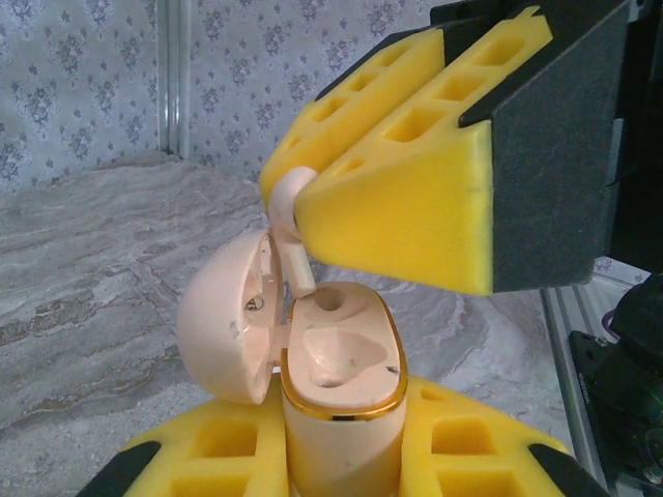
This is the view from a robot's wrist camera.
Query: As seen in the photo, which lies farther from the camera: the spot at pixel (34, 236) or the charging case at (337, 414)?
Result: The spot at pixel (34, 236).
Query: From the camera's viewpoint, is the spot at pixel (264, 429) closer in than the spot at pixel (628, 135)? Answer yes or no.
Result: Yes.
Query: what's the real distance the charging case at (337, 414) to the spot at pixel (283, 211)
Result: Roughly 42 mm.
Query: Checking: how far is the spot at pixel (27, 467) from my camera right now?
Result: Roughly 260 mm.
Query: Not the pixel distance, the real one: how far is the spot at pixel (398, 364) from the spot at pixel (264, 429)?
Result: Roughly 24 mm.
Query: Does the camera see the spot at pixel (283, 211) from a shorter distance than the spot at pixel (634, 432)? Answer yes or no.
Result: Yes.
Query: Find out if the spot at pixel (398, 364) is farther than 160 mm from the camera
Answer yes or no.
Result: No.
